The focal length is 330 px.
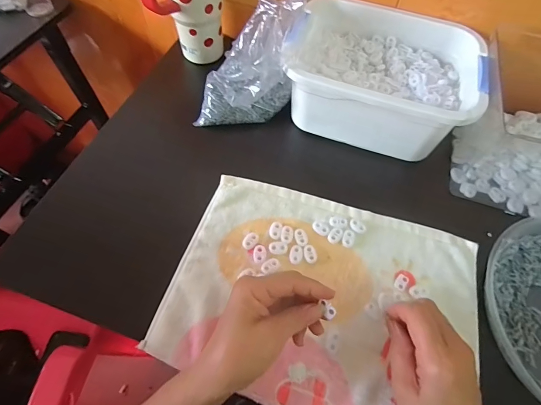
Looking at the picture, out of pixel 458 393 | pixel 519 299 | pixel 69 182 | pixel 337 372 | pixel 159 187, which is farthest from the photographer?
pixel 159 187

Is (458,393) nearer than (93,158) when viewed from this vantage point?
Yes

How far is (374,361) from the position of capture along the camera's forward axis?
1.145 ft

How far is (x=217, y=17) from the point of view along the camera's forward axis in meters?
0.50

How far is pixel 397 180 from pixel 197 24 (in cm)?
38.7

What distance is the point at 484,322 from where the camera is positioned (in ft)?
1.23

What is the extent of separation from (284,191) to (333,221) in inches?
2.99

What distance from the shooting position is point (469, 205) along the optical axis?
448 millimetres

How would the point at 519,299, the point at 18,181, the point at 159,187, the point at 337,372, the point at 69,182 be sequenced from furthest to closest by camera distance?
the point at 18,181
the point at 159,187
the point at 69,182
the point at 519,299
the point at 337,372

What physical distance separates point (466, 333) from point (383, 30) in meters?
0.42

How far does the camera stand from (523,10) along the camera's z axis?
407 mm

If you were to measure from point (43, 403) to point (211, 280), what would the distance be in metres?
0.41

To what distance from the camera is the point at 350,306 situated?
0.38 meters

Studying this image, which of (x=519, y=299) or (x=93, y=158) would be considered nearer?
(x=519, y=299)

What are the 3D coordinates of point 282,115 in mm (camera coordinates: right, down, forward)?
(19, -136, 502)

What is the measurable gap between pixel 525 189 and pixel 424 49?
245 millimetres

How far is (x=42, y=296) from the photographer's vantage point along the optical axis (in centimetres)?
45.2

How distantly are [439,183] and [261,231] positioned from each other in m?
0.27

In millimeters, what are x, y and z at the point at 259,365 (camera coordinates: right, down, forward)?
(-8, 131, 280)

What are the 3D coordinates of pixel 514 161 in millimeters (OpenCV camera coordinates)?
(351, -59, 461)

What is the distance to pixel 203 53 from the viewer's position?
21.52 inches

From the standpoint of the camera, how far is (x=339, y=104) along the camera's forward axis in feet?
1.40

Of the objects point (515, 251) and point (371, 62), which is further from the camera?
point (371, 62)
